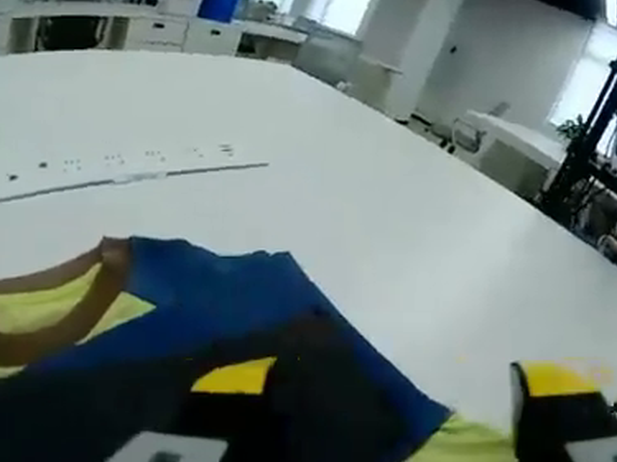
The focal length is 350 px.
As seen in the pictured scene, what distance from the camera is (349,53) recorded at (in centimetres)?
233.6

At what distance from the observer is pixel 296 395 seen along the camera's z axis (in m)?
0.157

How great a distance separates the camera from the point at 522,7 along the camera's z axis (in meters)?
3.518

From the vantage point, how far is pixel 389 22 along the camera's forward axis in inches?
151.75

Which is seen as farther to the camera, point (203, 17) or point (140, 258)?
point (203, 17)

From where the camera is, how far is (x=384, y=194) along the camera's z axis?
0.393m

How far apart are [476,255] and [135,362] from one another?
1.059 feet

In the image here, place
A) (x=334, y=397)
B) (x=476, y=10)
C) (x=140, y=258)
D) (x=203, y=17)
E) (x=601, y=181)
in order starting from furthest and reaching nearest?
(x=476, y=10)
(x=203, y=17)
(x=601, y=181)
(x=140, y=258)
(x=334, y=397)

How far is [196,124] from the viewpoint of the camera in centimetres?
41.1

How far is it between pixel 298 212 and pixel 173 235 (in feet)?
0.383

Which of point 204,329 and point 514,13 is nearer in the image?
point 204,329

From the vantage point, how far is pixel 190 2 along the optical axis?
183.5 cm

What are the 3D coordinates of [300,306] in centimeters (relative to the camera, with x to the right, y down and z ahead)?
(-0.6, 4.6, 20.9)

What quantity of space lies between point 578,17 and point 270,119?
5.189 metres

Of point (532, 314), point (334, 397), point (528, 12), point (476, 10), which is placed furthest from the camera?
point (476, 10)

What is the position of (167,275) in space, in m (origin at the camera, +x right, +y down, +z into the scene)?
(-0.087, 0.027, 0.197)

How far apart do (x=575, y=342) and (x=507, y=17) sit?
17.596ft

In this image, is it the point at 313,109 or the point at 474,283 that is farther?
the point at 313,109

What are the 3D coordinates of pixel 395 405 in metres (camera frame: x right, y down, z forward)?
(0.041, 0.091, 0.160)

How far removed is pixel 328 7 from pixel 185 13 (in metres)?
4.146

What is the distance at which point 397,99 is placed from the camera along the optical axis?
4.170 m

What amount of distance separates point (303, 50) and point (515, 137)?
5.342 ft

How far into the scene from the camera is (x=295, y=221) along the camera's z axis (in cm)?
29.7
